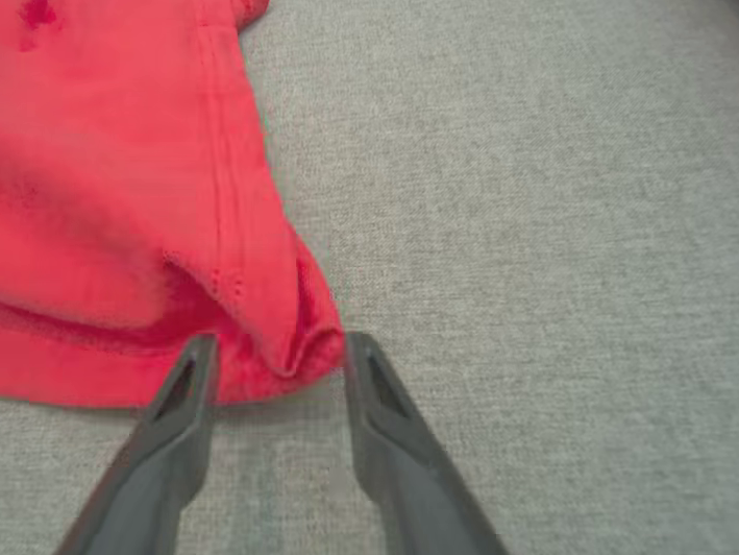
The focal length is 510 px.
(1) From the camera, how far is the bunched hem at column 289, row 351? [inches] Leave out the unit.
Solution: 4.6
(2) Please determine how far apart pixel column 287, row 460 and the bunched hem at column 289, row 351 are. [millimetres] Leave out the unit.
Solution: 31
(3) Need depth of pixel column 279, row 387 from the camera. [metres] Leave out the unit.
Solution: 0.124
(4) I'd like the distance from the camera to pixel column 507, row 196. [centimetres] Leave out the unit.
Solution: 17.1
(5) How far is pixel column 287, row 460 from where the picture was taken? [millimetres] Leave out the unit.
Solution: 126
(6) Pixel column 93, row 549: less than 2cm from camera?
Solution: no
